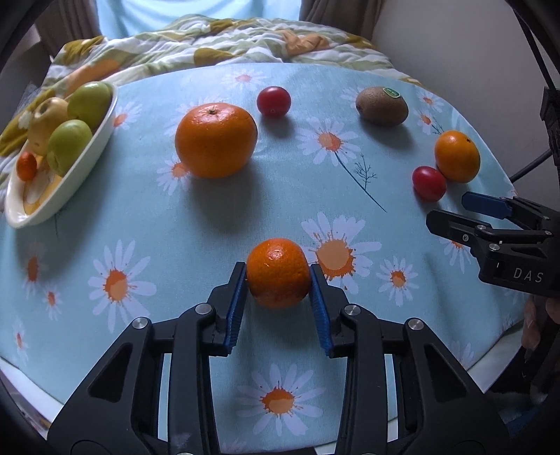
**Question:** Is point (x=302, y=152) farther from the camera than point (x=175, y=205), or is it the other way around?
**Answer:** Point (x=302, y=152) sits farther back.

**Question:** Is point (x=432, y=85) farther from the camera than point (x=237, y=90), or is it the other way around?
**Answer:** Point (x=432, y=85) sits farther back.

**Question:** Is point (x=126, y=149) farther from the camera than point (x=233, y=257), or is it the other way around?
**Answer:** Point (x=126, y=149) sits farther back.

**Question:** At what distance from the camera does point (x=450, y=257) appear (cm)?
**Answer:** Approximately 14.4 cm.

**Question:** Give an estimate of the distance between point (x=237, y=90) and point (x=432, y=85). I need it in cm.
**Answer:** 91.4 cm

**Question:** Determine the distance from point (x=233, y=257) to point (x=175, y=205). I need it in cm.
**Answer:** They're about 5.8 cm apart.

